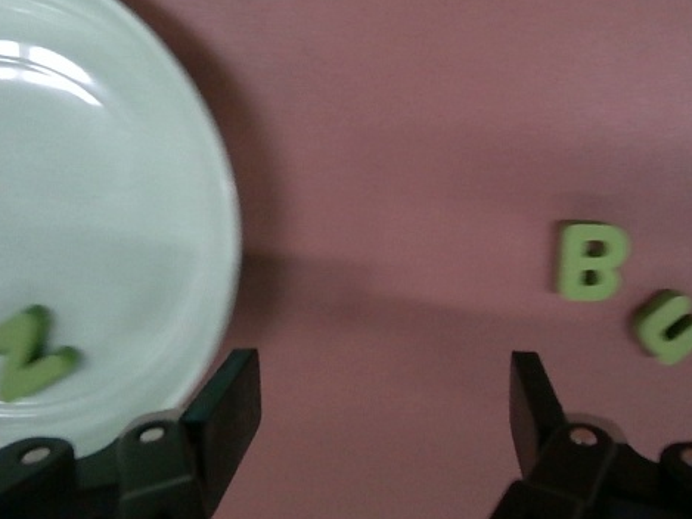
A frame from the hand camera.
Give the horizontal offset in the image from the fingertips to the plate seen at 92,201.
4.6 in left.
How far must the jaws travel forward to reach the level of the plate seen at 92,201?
Roughly 2.3 in.
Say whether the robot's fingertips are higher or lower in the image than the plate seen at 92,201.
Lower.
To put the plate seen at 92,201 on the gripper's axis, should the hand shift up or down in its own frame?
Up.
